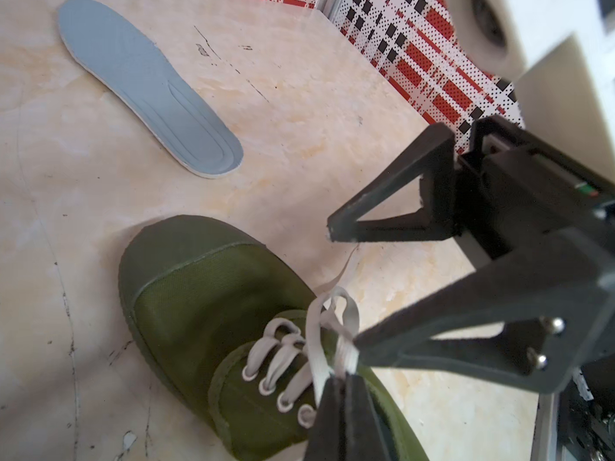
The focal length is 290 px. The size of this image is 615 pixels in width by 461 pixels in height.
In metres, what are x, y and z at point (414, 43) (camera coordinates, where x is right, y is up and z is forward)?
(0.230, 0.373, 0.592)

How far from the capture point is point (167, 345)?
16.5cm

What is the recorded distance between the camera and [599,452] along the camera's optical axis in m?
0.264

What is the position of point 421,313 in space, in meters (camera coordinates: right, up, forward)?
(0.040, -0.027, 0.097)

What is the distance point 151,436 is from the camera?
0.173 meters

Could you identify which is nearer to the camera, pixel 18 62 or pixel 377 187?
pixel 377 187

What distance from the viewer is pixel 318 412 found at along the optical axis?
0.251ft

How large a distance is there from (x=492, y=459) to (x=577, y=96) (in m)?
0.286

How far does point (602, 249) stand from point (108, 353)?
9.36 inches

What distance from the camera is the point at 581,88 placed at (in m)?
0.080

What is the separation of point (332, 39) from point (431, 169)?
56.2cm

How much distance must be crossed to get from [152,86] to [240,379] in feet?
0.914

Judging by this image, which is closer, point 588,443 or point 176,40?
point 588,443

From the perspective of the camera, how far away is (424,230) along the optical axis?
0.170m

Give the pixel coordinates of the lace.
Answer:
(320, 358)

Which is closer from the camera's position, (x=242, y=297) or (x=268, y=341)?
(x=268, y=341)

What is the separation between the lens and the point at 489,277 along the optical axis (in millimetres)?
91

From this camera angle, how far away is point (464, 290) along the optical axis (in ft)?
0.307
